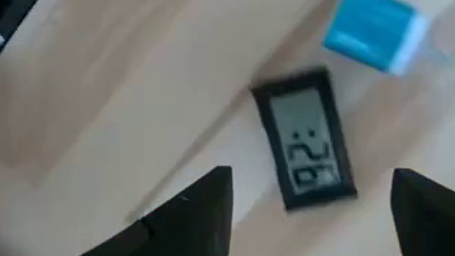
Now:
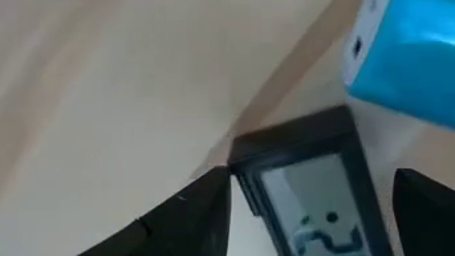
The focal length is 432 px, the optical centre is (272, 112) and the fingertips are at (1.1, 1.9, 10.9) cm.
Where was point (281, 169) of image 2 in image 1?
[282, 97]
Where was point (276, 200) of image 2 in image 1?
[277, 119]
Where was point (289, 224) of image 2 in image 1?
[285, 138]
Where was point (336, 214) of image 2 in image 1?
[314, 131]
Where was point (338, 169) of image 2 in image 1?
[317, 99]
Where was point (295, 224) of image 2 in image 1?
[288, 138]
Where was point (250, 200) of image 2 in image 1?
[262, 119]
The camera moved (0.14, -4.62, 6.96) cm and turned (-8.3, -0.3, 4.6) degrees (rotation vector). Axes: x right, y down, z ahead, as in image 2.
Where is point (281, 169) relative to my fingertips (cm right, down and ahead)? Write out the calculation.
Match in image 1: (282, 97)
Lens distortion: small
Corrected for the turn = (282, 97) rotated by (8.3, 0.3, -4.6) degrees = (281, 33)
Disparity in y = 33 − 169 = -136 px
Pixels from centre = 33 − 112 = -79 px
Depth = (focal length × move down − pixels from centre × move ahead) ÷ disparity = (432 × (-4.62) − (-79) × 6.96) ÷ (-136) = (-1995.84 − (-549.84)) ÷ (-136) = -1446 ÷ (-136) = 10.6 cm
Right of the camera = (x − centre x) × depth ÷ focal length = (281 − 272) × 10.6 ÷ 432 = 0.2 cm
Down from the camera = (y − centre y) × depth ÷ focal length = (169 − 112) × 10.6 ÷ 432 = 1.4 cm
Offset = (right, down, depth) − fingertips = (0.2, 1.4, 10.6) − (1.1, 1.9, 10.9) = (-0.9, -0.5, -0.3) cm
Would the fingertips close on that exact spot? yes
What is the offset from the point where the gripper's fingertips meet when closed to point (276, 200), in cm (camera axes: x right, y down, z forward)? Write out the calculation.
Match in image 1: (277, 119)
Lens distortion: small
Corrected for the turn = (277, 119) rotated by (8.3, 0.3, -4.6) degrees = (277, 56)
Disparity in y = 56 − 200 = -144 px
Pixels from centre = 56 − 112 = -56 px
Depth = (focal length × move down − pixels from centre × move ahead) ÷ disparity = (432 × (-4.62) − (-56) × 6.96) ÷ (-144) = (-1995.84 − (-389.76)) ÷ (-144) = -1606.08 ÷ (-144) = 11.2 cm
Right of the camera = (x − centre x) × depth ÷ focal length = (276 − 272) × 11.2 ÷ 432 = 0.1 cm
Down from the camera = (y − centre y) × depth ÷ focal length = (200 − 112) × 11.2 ÷ 432 = 2.3 cm
Offset = (right, down, depth) − fingertips = (0.1, 2.3, 11.2) − (1.1, 1.9, 10.9) = (-1.0, 0.4, 0.3) cm
Would the fingertips close on that exact spot? yes
